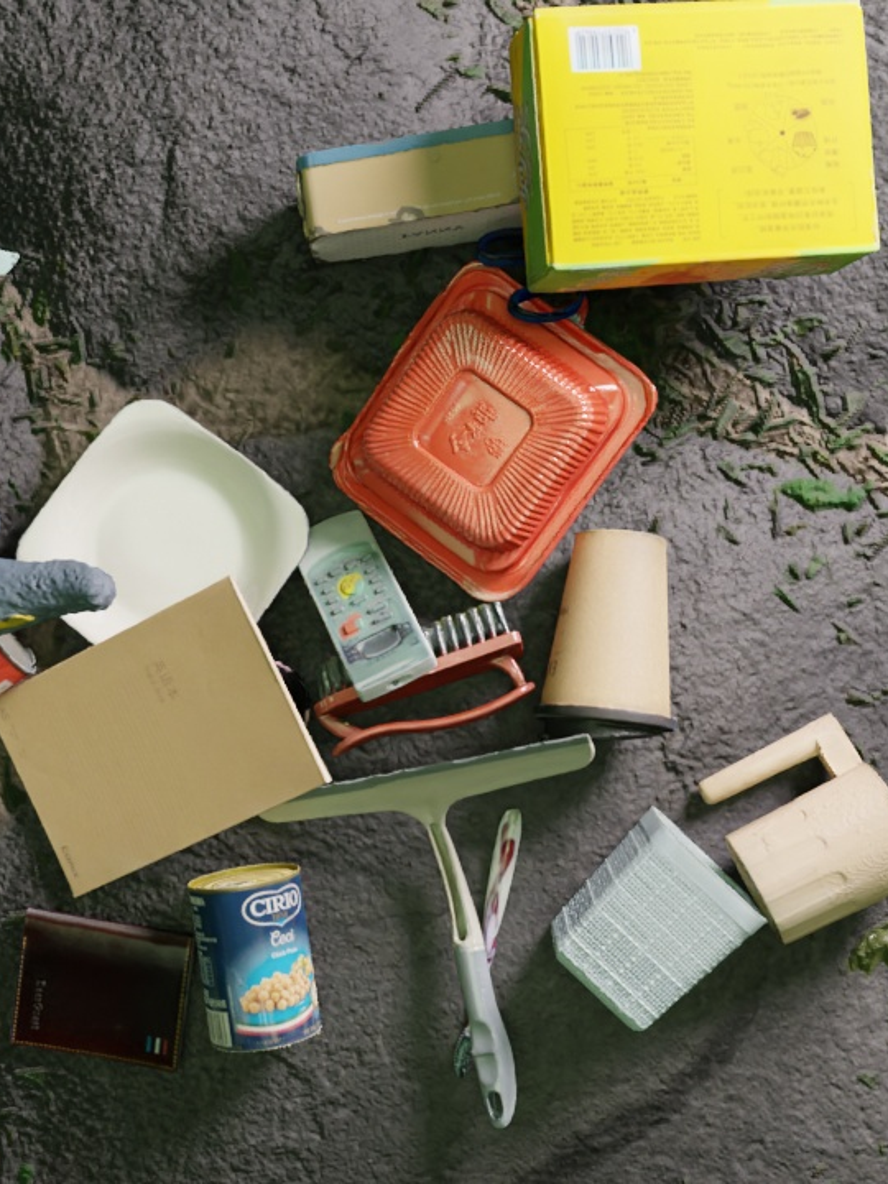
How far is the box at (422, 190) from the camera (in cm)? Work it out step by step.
Endpoints: (299, 212), (518, 176)
True size ≈ 14.6 cm
Apparent size = sqrt((518 - 299)^2 + (212 - 176)^2) = 222 px
Focal length ≈ 1510 px
Distance from the camera = focal length * true size / apparent size = 1510 * 14.6 / 222 = 99.3 cm
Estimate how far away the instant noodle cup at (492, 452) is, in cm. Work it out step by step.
Endpoints: (570, 319), (406, 545)
True size ≈ 18.3 cm
Apparent size = sqrt((570 - 406)^2 + (545 - 319)^2) = 279 px
Distance from the camera = focal length * true size / apparent size = 1510 * 18.3 / 279 = 99.0 cm
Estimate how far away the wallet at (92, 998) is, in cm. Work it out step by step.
Endpoints: (18, 974), (186, 1003)
True size ≈ 11.7 cm
Apparent size = sqrt((186 - 18)^2 + (1003 - 974)^2) = 170 px
Distance from the camera = focal length * true size / apparent size = 1510 * 11.7 / 170 = 103.9 cm
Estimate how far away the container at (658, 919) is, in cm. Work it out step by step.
Endpoints: (585, 988), (714, 860)
True size ≈ 11.9 cm
Apparent size = sqrt((714 - 585)^2 + (988 - 860)^2) = 182 px
Distance from the camera = focal length * true size / apparent size = 1510 * 11.9 / 182 = 98.7 cm
